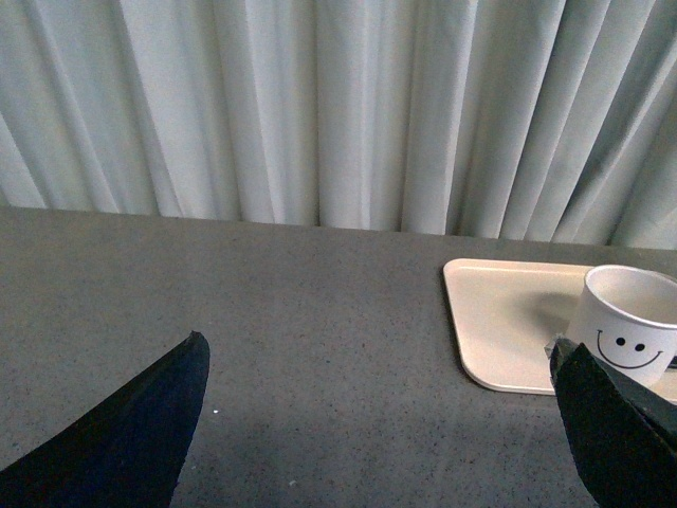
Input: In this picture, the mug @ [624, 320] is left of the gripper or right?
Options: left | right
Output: right
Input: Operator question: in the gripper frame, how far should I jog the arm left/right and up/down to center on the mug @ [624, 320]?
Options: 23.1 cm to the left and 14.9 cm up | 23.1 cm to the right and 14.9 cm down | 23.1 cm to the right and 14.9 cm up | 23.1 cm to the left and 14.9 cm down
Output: 23.1 cm to the right and 14.9 cm down
